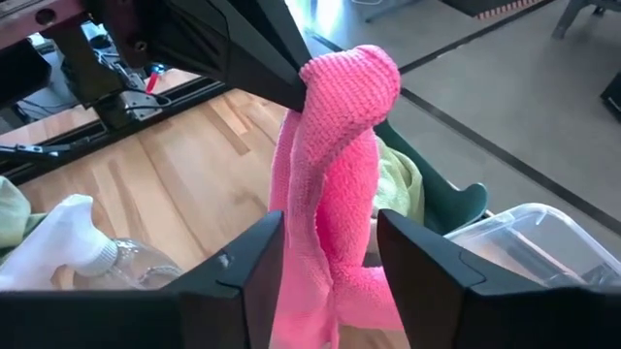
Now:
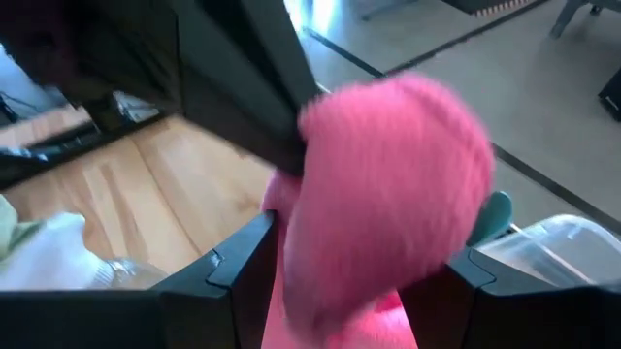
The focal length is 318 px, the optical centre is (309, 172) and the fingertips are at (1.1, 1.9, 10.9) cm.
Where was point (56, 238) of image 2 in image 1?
[69, 215]
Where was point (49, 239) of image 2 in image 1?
[61, 216]
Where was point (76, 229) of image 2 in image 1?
[85, 208]
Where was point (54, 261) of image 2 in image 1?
[65, 235]
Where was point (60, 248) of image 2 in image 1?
[71, 224]
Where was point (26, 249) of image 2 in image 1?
[39, 229]
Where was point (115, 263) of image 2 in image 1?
[120, 242]
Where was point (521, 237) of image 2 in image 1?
[494, 222]
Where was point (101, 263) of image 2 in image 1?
[107, 240]
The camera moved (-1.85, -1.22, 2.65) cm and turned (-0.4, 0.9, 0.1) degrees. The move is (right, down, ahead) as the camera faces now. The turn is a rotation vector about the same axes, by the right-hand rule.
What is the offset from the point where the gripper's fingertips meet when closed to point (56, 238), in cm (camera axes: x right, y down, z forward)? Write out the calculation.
Same point in image 1: (69, 215)
Lens distortion: small
With the camera's turn undone = (69, 215) rotated by (0.4, -0.9, -0.1) degrees = (61, 214)
Parallax in y = 214 - 238 = -24 px
Pixels from centre = 214 - 172 = 42 px
Depth = (focal length · move down - pixels from centre · move ahead) / parallax = (318 · (-1.22) - 42 · 2.65) / (-24) = (-387.96 - 111.3) / (-24) = -499.26 / (-24) = 20.8 cm
Right of the camera ≈ -16.8 cm
Down from the camera ≈ 4.4 cm
From the fingertips = (right, down, depth) - fingertips = (-16.8, 4.4, 20.8) - (1.1, 1.9, 10.9) = (-17.9, 2.5, 9.9) cm
Is that point where the fingertips would close? no
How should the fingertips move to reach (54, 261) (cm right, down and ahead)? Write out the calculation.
Same point in image 1: (65, 235)
Lens distortion: small
With the camera's turn undone = (65, 235) rotated by (0.4, -0.9, -0.1) degrees = (57, 234)
Parallax in y = 234 - 261 = -27 px
Pixels from centre = 234 - 172 = 62 px
Depth = (focal length · move down - pixels from centre · move ahead) / parallax = (318 · (-1.22) - 62 · 2.65) / (-27) = (-387.96 - 164.3) / (-27) = -552.26 / (-27) = 20.5 cm
Right of the camera ≈ -16.7 cm
Down from the camera ≈ 5.8 cm
From the fingertips = (right, down, depth) - fingertips = (-16.7, 5.8, 20.5) - (1.1, 1.9, 10.9) = (-17.8, 3.9, 9.6) cm
Is that point where the fingertips would close? no
